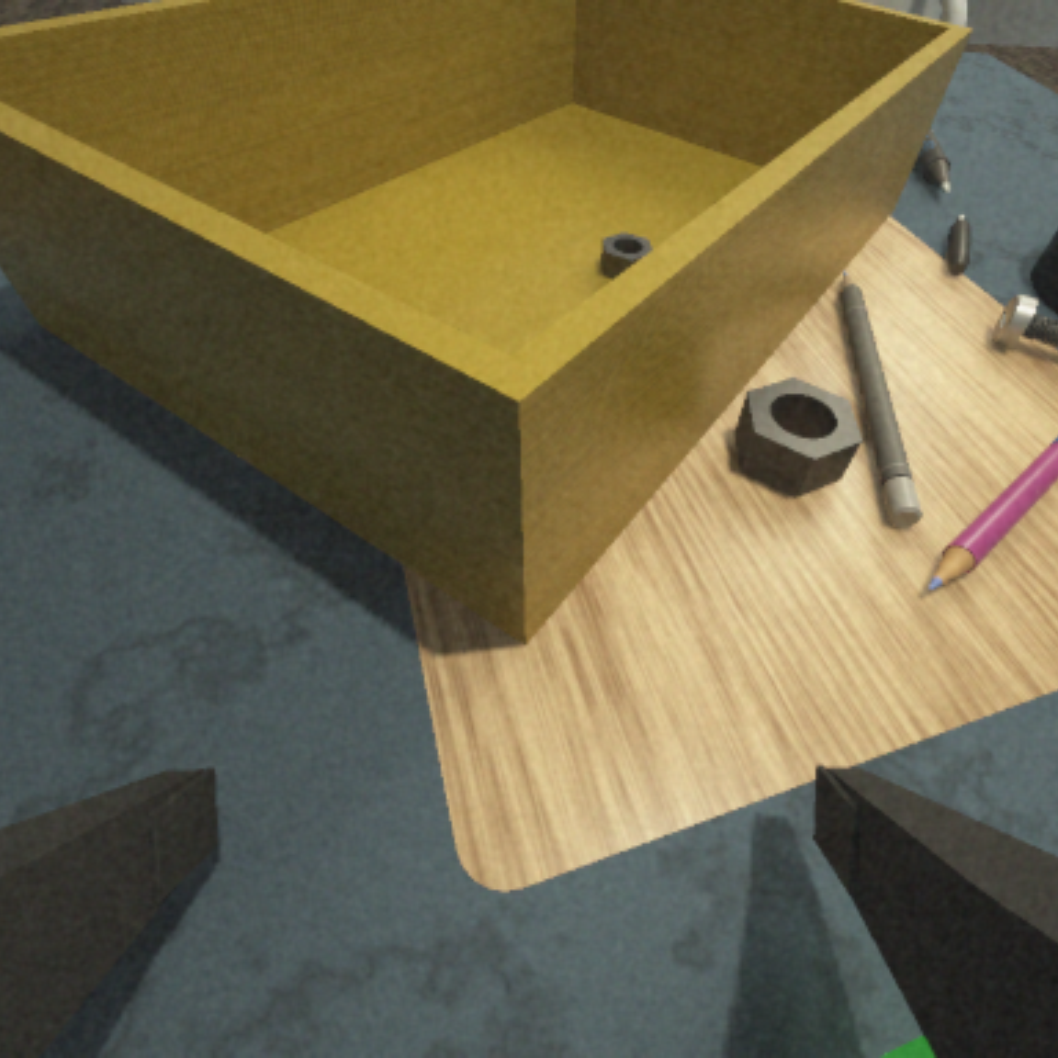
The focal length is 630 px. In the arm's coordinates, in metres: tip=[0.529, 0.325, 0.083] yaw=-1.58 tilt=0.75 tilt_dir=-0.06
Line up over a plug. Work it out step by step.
Plug: at (957, 246)
Spot straight below the gripper: (522, 826)
Error right in the picture ≈ 0.181 m
Error up in the picture ≈ 0.245 m
Picture right, in the arm's axes = (cos(yaw), sin(yaw)) = (cos(-1.58), sin(-1.58)) = (-0.009, -1.000)
Picture up, in the arm's axes = (-sin(yaw), cos(yaw)) = (1.000, -0.009)
Move = error right * picture right + error up * picture up = 0.181 * (-0.009, -1.000) + 0.245 * (1.000, -0.009) = (0.243, -0.183) m
Target = tip + move = (0.529, 0.325) + (0.243, -0.183) = (0.772, 0.142) m
Distance to move = sqrt(0.243^2 + (-0.183)^2) = 0.304 m
Lined up already (within 0.02 m)? 0.304 >= 0.02, so no
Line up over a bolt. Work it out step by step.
Bolt: at (1040, 329)
Spot straight below the gripper: (522, 826)
Error right in the picture ≈ 0.186 m
Error up in the picture ≈ 0.177 m
Picture right, in the arm's axes = (cos(yaw), sin(yaw)) = (cos(-1.58), sin(-1.58)) = (-0.009, -1.000)
Picture up, in the arm's axes = (-sin(yaw), cos(yaw)) = (1.000, -0.009)
Move = error right * picture right + error up * picture up = 0.186 * (-0.009, -1.000) + 0.177 * (1.000, -0.009) = (0.175, -0.188) m
Target = tip + move = (0.529, 0.325) + (0.175, -0.188) = (0.704, 0.137) m
Distance to move = sqrt(0.175^2 + (-0.188)^2) = 0.257 m
Lined up already (within 0.02 m)? 0.257 >= 0.02, so no
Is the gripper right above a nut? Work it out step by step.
Nut: at (786, 453)
Spot straight below the gripper: (522, 826)
Error right in the picture ≈ 0.069 m
Error up in the picture ≈ 0.098 m
Picture right, in the arm's axes = (cos(yaw), sin(yaw)) = (cos(-1.58), sin(-1.58)) = (-0.009, -1.000)
Picture up, in the arm's axes = (-sin(yaw), cos(yaw)) = (1.000, -0.009)
Move = error right * picture right + error up * picture up = 0.069 * (-0.009, -1.000) + 0.098 * (1.000, -0.009) = (0.097, -0.070) m
Target = tip + move = (0.529, 0.325) + (0.097, -0.070) = (0.626, 0.255) m
Distance to move = sqrt(0.097^2 + (-0.070)^2) = 0.120 m
Lined up (within 0.02 m)? 0.120 >= 0.02, so no
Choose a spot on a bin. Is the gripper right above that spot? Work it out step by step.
Bin: at (442, 216)
Spot straight below the gripper: (522, 826)
Error right in the picture ≈ -0.051 m
Error up in the picture ≈ 0.248 m
Picture right, in the arm's axes = (cos(yaw), sin(yaw)) = (cos(-1.58), sin(-1.58)) = (-0.009, -1.000)
Picture up, in the arm's axes = (-sin(yaw), cos(yaw)) = (1.000, -0.009)
Move = error right * picture right + error up * picture up = -0.051 * (-0.009, -1.000) + 0.248 * (1.000, -0.009) = (0.248, 0.049) m
Target = tip + move = (0.529, 0.325) + (0.248, 0.049) = (0.777, 0.374) m
Distance to move = sqrt(0.248^2 + 0.049^2) = 0.253 m
Lined up (within 0.02 m)? 0.253 >= 0.02, so no
